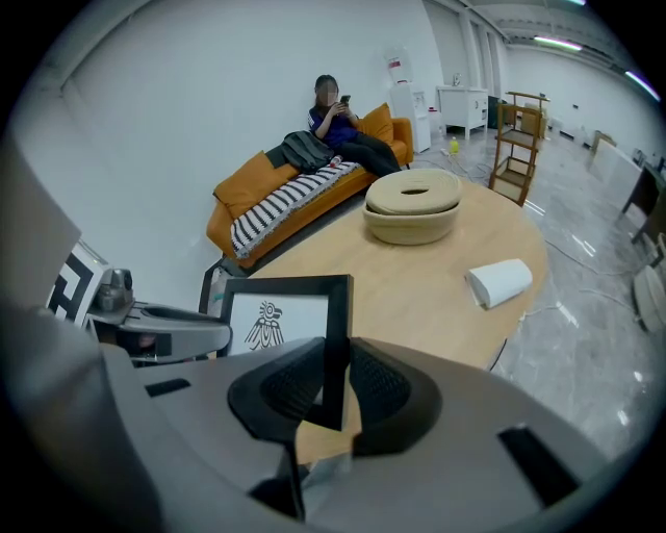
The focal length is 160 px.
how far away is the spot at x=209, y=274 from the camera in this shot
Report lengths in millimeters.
1457 millimeters.
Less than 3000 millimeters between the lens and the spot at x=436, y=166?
Yes.
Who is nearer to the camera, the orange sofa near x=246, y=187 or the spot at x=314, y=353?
The spot at x=314, y=353.
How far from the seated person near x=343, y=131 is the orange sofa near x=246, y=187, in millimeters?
920 millimeters.
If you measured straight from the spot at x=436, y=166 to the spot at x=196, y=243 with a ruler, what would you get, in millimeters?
2566 millimeters.
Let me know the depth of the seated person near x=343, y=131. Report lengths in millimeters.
1080 millimeters.
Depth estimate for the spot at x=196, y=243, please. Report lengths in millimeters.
1253 millimeters.
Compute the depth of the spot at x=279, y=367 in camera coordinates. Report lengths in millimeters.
64 millimeters.
